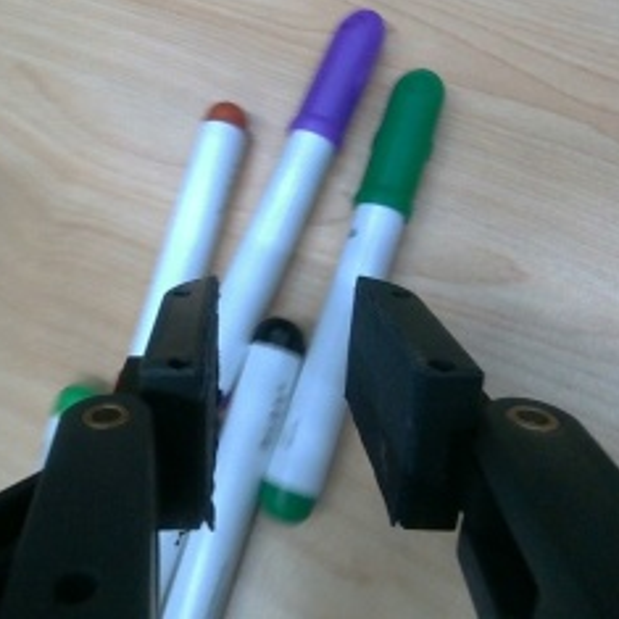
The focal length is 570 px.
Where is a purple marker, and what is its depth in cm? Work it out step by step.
Pixel: (254, 275)
Edges: (268, 190), (309, 208)
Size in pixels = sqrt((309 - 268)^2 + (208 - 190)^2) = 45 px
Actual size ≈ 1.3 cm
Distance from the camera = focal length * actual size / size in pixels = 570 * 1.3 / 45 = 16.5 cm
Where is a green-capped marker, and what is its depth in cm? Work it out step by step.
Pixel: (296, 467)
Edges: (281, 520), (427, 72)
Size in pixels = sqrt((427 - 281)^2 + (520 - 72)^2) = 471 px
Actual size ≈ 13.4 cm
Distance from the camera = focal length * actual size / size in pixels = 570 * 13.4 / 471 = 16.2 cm
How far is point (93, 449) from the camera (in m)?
0.066
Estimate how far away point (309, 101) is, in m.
0.172
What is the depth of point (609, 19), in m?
0.175
